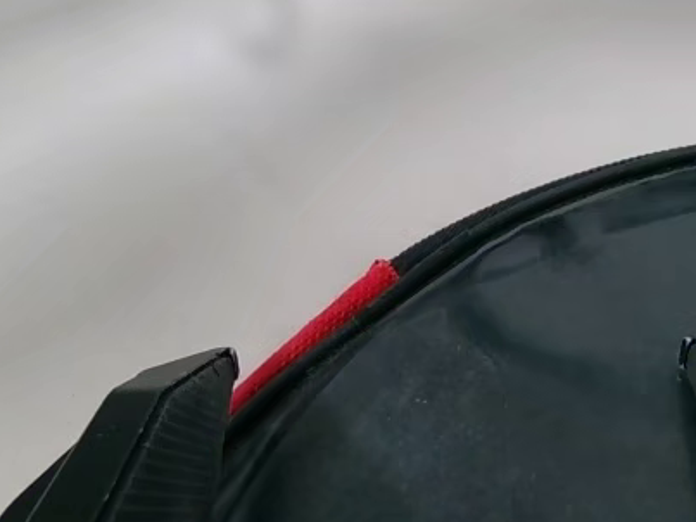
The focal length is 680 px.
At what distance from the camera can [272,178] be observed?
0.170m

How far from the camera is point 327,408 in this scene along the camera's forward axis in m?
0.103

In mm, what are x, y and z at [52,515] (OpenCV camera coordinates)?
(-26, 23, 61)

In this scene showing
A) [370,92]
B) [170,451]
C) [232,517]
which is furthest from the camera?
[370,92]

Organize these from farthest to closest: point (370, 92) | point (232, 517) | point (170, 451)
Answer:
1. point (370, 92)
2. point (232, 517)
3. point (170, 451)

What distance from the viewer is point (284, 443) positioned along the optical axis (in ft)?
0.326

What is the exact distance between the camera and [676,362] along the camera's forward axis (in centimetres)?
10.4

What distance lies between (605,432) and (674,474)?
0.036 ft

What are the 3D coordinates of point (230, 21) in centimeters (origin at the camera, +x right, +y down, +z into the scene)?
(-3.7, -7.5, 22.4)

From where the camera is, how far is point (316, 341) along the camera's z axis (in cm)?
11.0

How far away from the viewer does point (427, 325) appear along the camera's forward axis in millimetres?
113

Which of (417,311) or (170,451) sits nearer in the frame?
(170,451)

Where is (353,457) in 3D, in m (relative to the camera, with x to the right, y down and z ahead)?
(0.001, 0.029, 0.099)

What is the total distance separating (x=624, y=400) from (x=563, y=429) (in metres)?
0.011

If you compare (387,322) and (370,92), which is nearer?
(387,322)

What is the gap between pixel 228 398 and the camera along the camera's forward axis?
0.096 metres

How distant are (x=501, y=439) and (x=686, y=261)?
0.046 meters

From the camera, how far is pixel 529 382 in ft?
0.345

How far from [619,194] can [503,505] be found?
0.061 m

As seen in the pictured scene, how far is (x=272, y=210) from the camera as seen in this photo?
162 mm

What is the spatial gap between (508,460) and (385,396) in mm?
21

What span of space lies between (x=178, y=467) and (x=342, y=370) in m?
0.036
